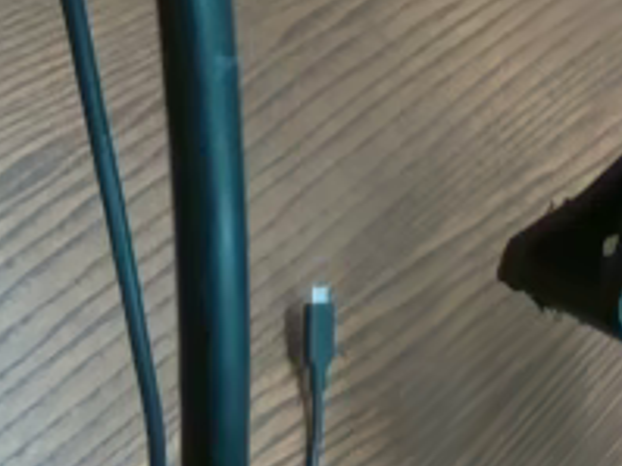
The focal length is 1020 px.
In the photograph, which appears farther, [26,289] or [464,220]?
[464,220]

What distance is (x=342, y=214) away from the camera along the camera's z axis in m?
0.448

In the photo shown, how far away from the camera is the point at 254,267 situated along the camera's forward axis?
41.6cm

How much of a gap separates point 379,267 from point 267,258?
2.21 inches

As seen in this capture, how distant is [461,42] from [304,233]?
15.2 centimetres

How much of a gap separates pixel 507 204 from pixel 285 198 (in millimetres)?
125

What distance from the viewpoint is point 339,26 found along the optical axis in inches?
19.02

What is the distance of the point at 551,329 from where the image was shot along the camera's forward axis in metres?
0.490

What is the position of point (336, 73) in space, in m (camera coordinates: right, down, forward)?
(0.010, -0.074, 0.472)

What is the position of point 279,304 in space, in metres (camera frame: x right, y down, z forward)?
(-0.014, 0.029, 0.415)

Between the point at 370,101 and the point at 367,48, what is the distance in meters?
0.029

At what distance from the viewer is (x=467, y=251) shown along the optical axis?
47.8 cm

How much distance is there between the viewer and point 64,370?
35.9 centimetres

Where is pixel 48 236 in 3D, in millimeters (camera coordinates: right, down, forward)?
(-99, 1, 372)

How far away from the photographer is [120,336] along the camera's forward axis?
0.375 metres

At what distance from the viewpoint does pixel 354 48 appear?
1.586 ft

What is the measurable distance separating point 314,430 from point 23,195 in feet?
0.476

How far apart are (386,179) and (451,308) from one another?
6.4 centimetres

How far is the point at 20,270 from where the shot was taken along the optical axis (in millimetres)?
362
